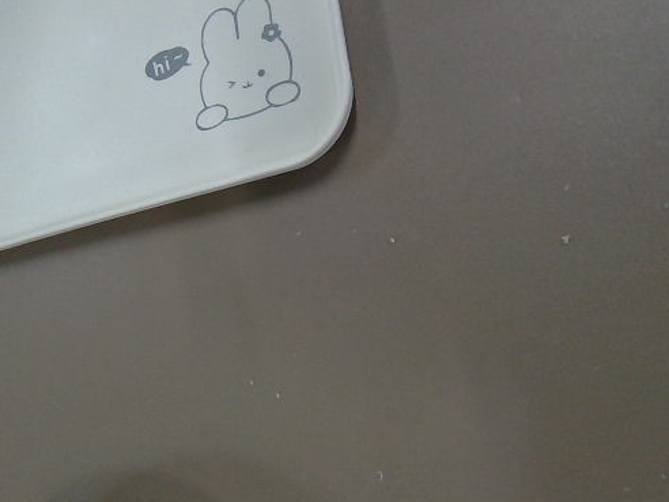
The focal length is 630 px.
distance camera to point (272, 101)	12 in
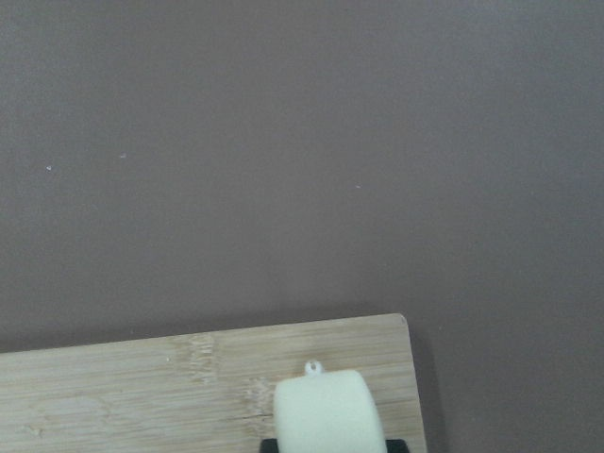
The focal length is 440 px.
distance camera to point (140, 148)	9 in
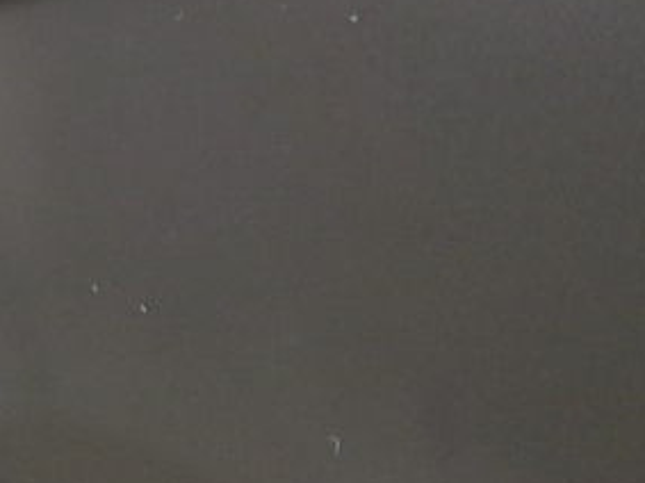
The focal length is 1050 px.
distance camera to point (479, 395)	10 in
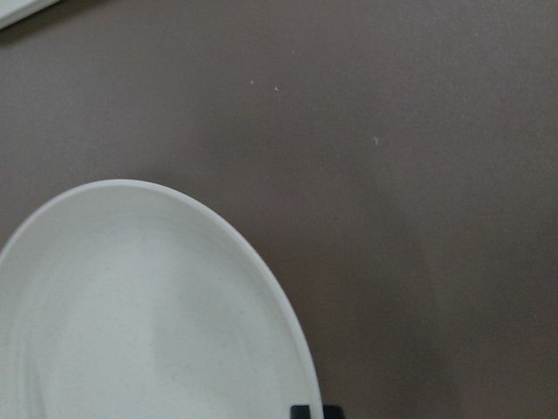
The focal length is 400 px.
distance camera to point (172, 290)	8 in
